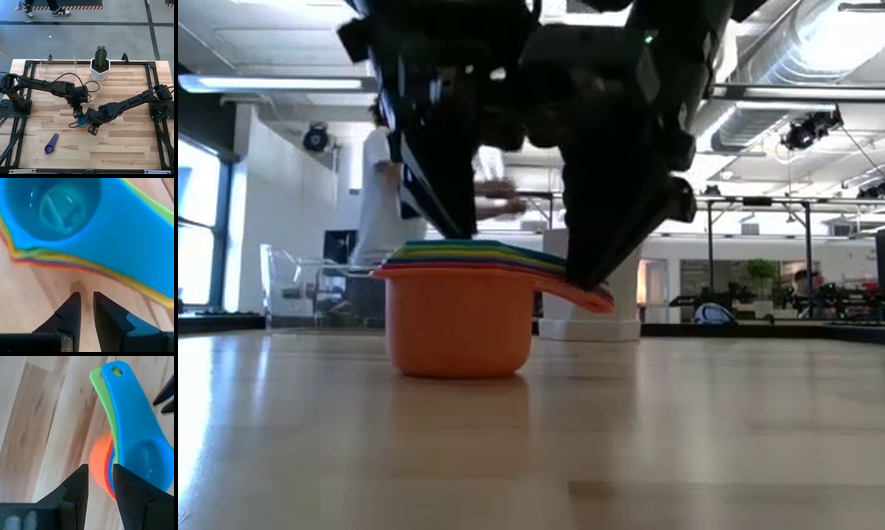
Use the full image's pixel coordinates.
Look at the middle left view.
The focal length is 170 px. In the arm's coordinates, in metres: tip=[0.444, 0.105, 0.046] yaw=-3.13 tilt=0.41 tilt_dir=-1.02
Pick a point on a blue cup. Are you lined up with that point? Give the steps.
Blue cup: pixel (59, 208)
Spot straight below the gripper: (94, 290)
Gap right in the image ≈ -0.018 m
Gap up in the image ≈ 0.058 m
Image right, in the arm's axes = (cos(yaw), sin(yaw)) = (cos(-3.13), sin(-3.13)) = (-1.000, -0.012)
Image up, in the arm's axes = (-sin(yaw), cos(yaw)) = (0.012, -1.000)
Move = gap right × image right + gap up × image up = -0.018 × (-1.000, -0.012) + 0.058 × (0.012, -1.000) = (0.019, -0.058) m
Target = tip + move = (0.444, 0.105) + (0.019, -0.058) = (0.463, 0.047) m
Length of the move = √(0.019² + (-0.058)²) = 0.061 m
Lined up (within 0.02 m)? 0.061 ≥ 0.02, so no
